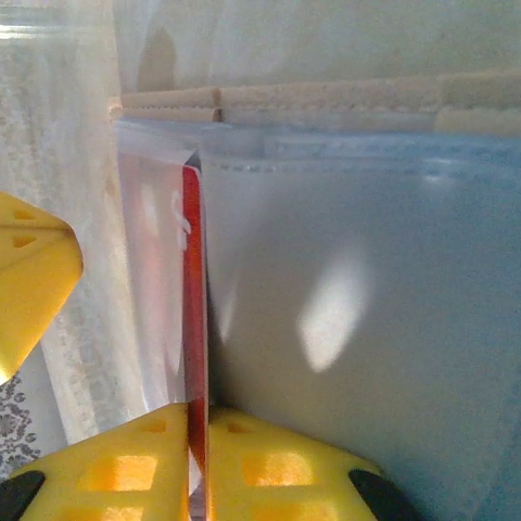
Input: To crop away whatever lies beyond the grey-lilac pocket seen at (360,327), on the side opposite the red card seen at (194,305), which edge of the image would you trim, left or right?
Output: Right
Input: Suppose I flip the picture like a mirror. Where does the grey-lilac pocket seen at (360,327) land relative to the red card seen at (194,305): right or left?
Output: Left
